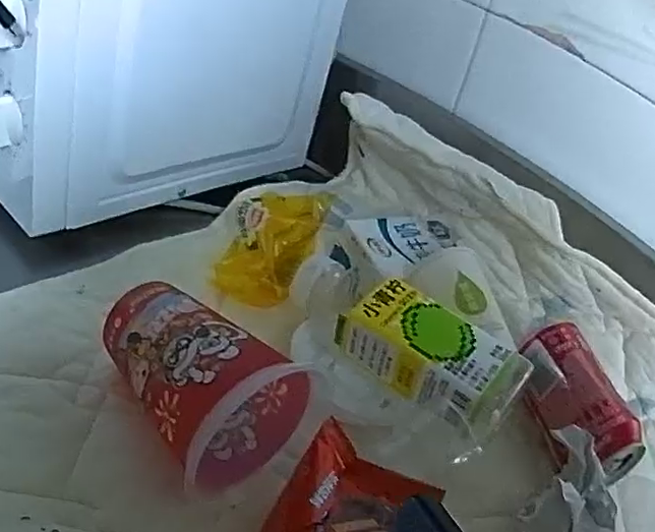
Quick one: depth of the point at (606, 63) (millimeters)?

475 millimeters.

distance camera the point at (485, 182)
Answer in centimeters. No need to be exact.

49 centimeters.

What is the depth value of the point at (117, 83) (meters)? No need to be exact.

0.39 meters.

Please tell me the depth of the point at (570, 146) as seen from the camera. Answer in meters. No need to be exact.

0.52 meters.

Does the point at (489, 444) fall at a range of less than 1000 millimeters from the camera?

Yes.

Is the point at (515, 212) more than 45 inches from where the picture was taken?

No.

